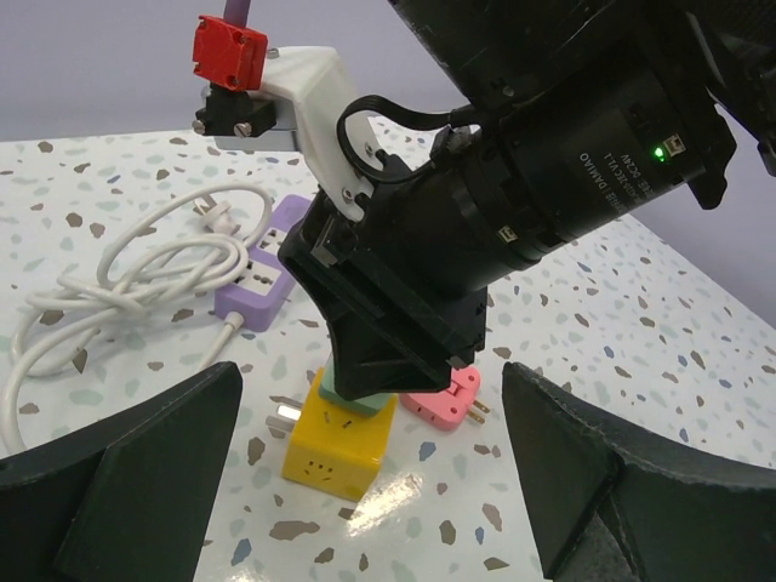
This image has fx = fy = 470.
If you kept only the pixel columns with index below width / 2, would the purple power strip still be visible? yes
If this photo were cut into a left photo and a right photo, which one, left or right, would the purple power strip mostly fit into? left
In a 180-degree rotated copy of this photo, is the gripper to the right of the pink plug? yes
